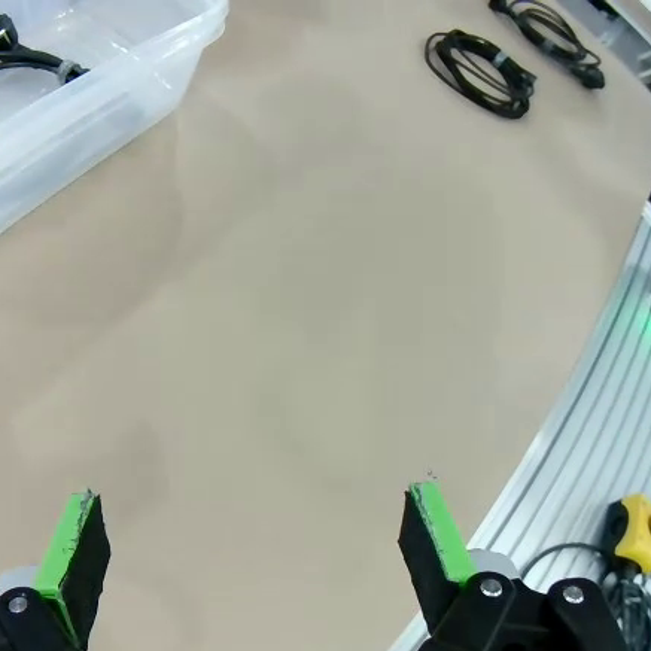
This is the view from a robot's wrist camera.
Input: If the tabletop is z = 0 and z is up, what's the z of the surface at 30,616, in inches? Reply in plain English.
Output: Measured up from the tabletop, the surface at 30,616 is at 9.1 inches.
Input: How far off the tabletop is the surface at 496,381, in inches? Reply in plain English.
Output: Measured up from the tabletop, the surface at 496,381 is at 0.0 inches.
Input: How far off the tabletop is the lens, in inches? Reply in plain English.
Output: The camera is 13.2 inches above the tabletop.
